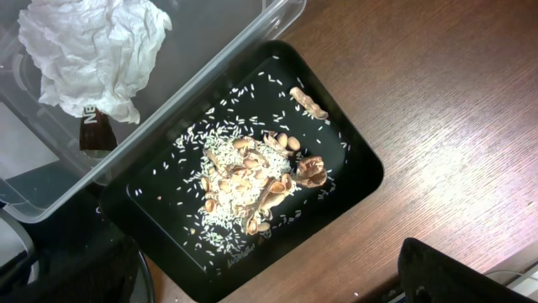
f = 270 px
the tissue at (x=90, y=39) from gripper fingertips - 0.251m
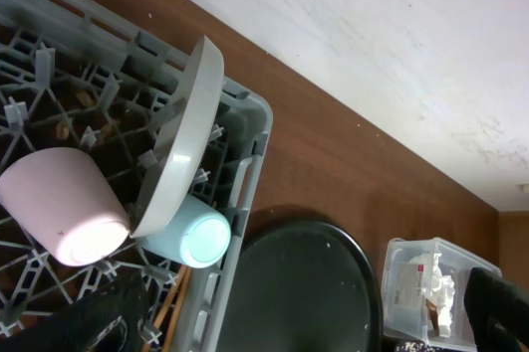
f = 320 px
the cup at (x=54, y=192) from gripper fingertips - 0.254m
